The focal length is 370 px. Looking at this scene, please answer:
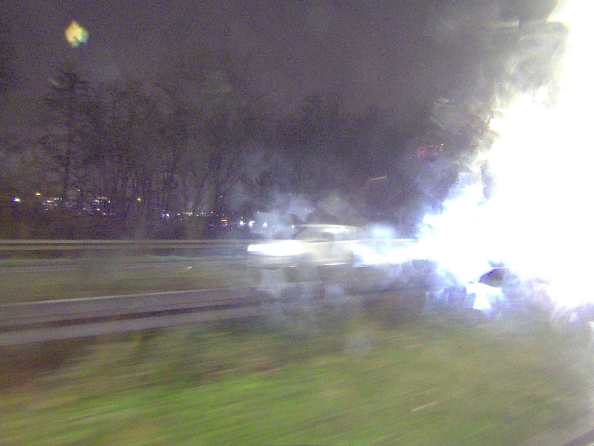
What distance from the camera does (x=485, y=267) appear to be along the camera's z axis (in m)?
5.58

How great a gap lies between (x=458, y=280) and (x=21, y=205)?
1660 centimetres

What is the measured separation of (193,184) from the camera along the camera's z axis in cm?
1844

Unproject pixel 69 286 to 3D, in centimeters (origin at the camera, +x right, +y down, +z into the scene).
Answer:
(-732, 196, 1193)

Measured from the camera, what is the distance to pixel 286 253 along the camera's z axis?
11.3 m

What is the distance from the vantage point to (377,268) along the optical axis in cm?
496

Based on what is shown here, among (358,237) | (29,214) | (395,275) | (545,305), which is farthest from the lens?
(29,214)

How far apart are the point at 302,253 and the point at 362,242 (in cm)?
249

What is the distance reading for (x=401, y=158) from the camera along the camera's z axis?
24.6 meters

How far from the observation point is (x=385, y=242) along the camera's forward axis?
21.1 m

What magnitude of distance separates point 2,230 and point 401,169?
25.8 metres

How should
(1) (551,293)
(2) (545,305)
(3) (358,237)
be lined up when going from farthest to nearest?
(3) (358,237), (1) (551,293), (2) (545,305)

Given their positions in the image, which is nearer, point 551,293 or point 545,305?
point 545,305

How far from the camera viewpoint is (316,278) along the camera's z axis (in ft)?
13.2

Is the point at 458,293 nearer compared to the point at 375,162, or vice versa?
the point at 458,293

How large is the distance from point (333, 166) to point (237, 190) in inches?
586

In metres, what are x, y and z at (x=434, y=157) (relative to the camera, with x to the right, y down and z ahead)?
(10.84, -5.01, 28.69)

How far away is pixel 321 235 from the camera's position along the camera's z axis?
36.0 ft

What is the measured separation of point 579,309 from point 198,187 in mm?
16227

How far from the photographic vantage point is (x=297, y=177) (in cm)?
3247

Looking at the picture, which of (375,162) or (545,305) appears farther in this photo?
(375,162)

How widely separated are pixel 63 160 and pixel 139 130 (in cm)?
2367

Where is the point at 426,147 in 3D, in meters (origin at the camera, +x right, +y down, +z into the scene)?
(8.90, -4.95, 24.96)
